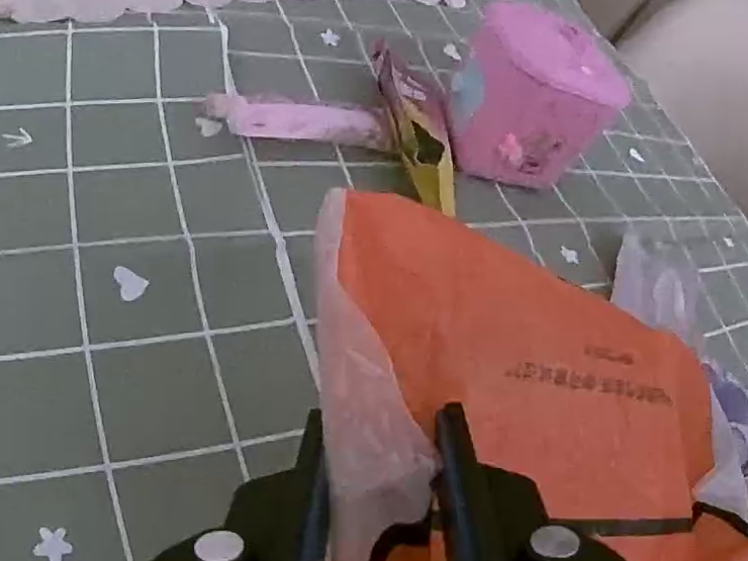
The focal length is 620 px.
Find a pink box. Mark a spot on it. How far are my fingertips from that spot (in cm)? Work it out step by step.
Where the fingertips would meet: at (381, 441), depth ≈ 13.1 cm
Pink box: at (537, 93), depth ≈ 30.9 cm
Forward = object depth - fingertip depth = 30.9 - 13.1 = 17.8 cm
Right of the fingertips ≈ 8.1 cm
Down from the fingertips ≈ -13.2 cm
Total distance = √(forward² + right² + down²) = √(17.8² + 8.1² + (-13.2)²) = 23.6 cm
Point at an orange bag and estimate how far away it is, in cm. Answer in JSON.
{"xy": [581, 399], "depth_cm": 14.0}
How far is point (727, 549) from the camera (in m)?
0.143
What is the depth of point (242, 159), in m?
0.304
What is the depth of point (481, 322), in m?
0.134
